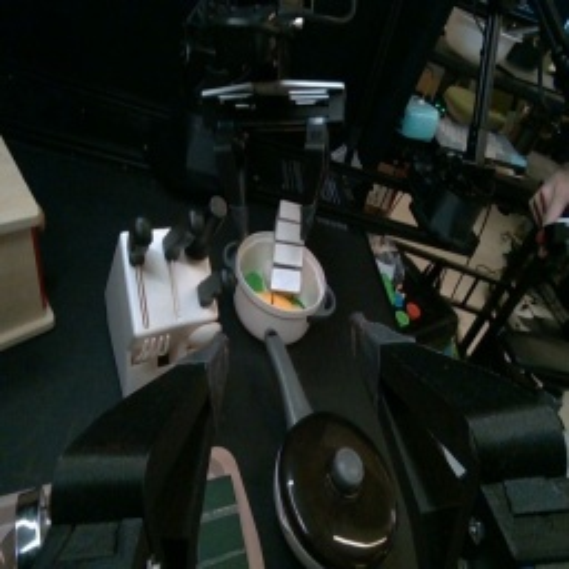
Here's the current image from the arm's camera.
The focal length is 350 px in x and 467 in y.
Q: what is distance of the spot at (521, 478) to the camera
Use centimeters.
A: 7.2 centimeters.
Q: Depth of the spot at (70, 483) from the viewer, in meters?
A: 0.069 meters.
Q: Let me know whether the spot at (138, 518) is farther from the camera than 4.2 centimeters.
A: Yes.
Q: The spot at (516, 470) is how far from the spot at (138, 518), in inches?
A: 3.1 inches.
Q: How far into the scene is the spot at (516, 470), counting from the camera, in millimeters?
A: 72 millimeters.
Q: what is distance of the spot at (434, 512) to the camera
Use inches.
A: 3.9 inches.
